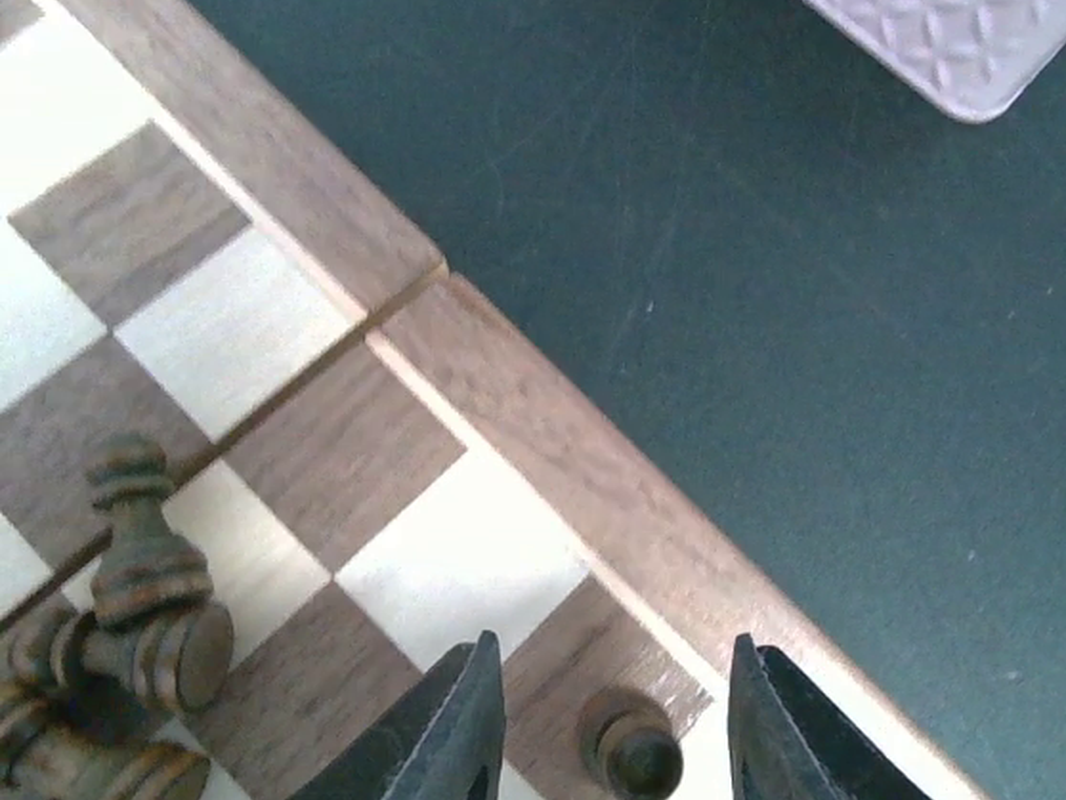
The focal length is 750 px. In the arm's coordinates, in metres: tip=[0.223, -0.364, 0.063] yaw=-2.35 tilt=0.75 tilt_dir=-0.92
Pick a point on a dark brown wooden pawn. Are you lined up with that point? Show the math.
Dark brown wooden pawn: at (155, 569)
Going straight down, the gripper lands at: (597, 677)
Offset right in the image: about -0.066 m
Offset up in the image: about 0.015 m
Image right, in the arm's axes = (cos(yaw), sin(yaw)) = (cos(-2.35), sin(-2.35)) = (-0.703, -0.711)
Image up, in the arm's axes = (-sin(yaw), cos(yaw)) = (0.711, -0.703)
Move = offset right * image right + offset up * image up = -0.066 * (-0.703, -0.711) + 0.015 * (0.711, -0.703) = (0.057, 0.036) m
Goal = tip + move = (0.223, -0.364) + (0.057, 0.036) = (0.280, -0.328) m
Distance to move = sqrt(0.057^2 + 0.036^2) = 0.067 m
Lined up (within 0.02 m)? 0.067 >= 0.02, so no
